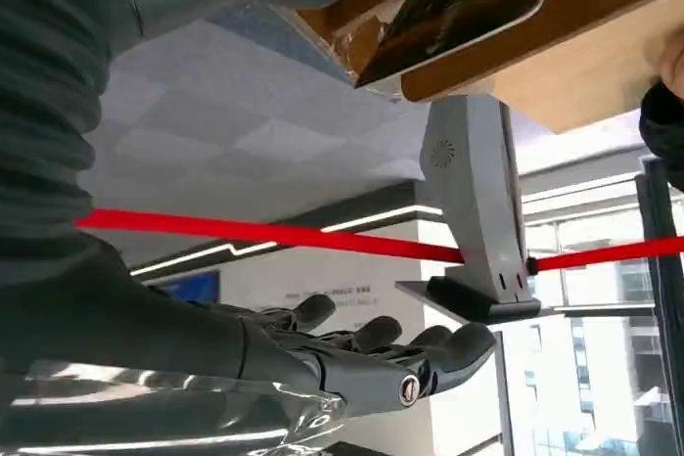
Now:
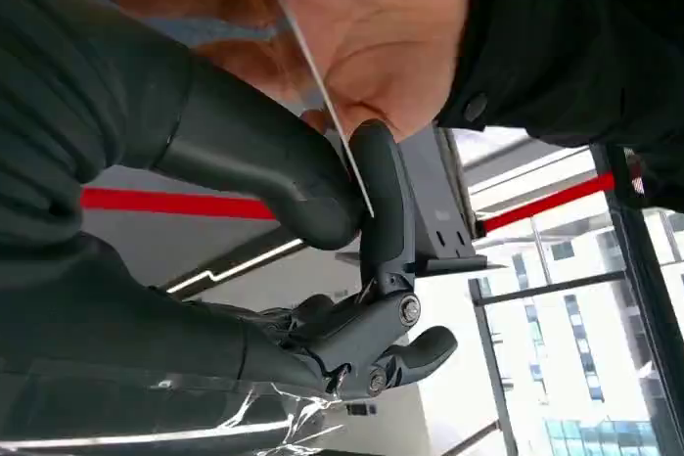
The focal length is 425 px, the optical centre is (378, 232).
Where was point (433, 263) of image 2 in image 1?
[494, 308]
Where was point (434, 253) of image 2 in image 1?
[497, 298]
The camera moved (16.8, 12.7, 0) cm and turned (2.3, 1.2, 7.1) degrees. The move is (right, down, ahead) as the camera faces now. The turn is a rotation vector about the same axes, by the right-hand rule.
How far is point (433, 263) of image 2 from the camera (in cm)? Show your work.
In image 1: (494, 308)
Lens distortion: small
Without the rotation = (494, 308) rotated by (-2.3, -1.2, -7.1) degrees = (495, 311)
Disparity in x = 495 - 433 = 62 px
Pixels from centre = 495 - 378 = 117 px
Depth = (focal length × move right - pixels from centre × move ahead) / disparity = (425 × 16.8 - 117 × 0) / 62 = (7140 - 0) / 62 = 7140 / 62 = 115.2 cm
